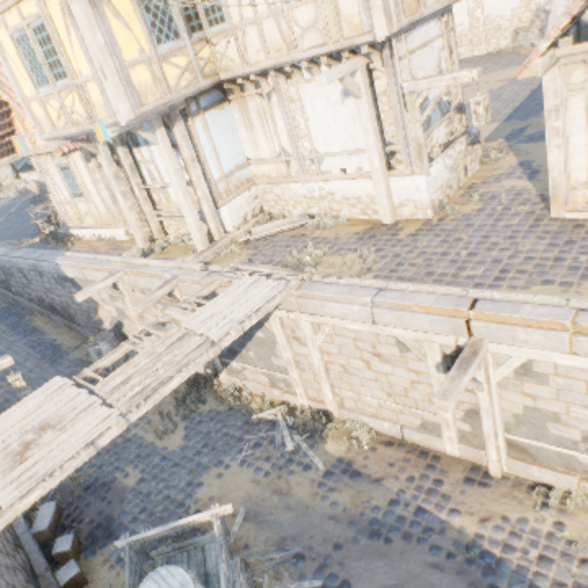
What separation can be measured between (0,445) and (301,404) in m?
6.47

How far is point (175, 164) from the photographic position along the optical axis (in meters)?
12.7

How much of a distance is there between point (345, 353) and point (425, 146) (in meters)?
4.85

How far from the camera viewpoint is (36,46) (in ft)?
37.0

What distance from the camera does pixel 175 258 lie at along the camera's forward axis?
47.4 ft

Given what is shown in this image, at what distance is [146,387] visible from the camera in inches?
345

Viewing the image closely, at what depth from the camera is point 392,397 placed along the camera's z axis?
10.7m

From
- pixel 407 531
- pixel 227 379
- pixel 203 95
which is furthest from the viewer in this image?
pixel 227 379

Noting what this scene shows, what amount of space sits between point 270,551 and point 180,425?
473 centimetres

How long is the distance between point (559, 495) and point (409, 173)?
6945mm

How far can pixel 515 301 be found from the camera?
8.52m

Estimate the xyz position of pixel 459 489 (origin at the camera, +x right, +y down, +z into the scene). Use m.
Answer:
(2.97, 3.52, 9.75)

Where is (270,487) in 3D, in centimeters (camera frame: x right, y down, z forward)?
(-52, 400, 1089)

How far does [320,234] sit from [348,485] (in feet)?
19.3

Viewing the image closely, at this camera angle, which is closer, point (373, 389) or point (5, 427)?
point (5, 427)

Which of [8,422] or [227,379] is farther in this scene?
[227,379]

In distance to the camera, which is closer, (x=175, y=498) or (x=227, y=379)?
(x=175, y=498)

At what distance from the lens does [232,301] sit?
10.6 m

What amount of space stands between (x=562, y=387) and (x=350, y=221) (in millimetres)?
6544

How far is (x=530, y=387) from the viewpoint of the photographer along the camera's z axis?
8604 mm

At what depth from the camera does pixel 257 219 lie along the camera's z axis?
14.8 metres

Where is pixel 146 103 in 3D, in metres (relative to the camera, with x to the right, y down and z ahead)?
(-3.27, -4.19, 11.23)

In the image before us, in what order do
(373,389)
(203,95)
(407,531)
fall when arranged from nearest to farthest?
(407,531) → (373,389) → (203,95)
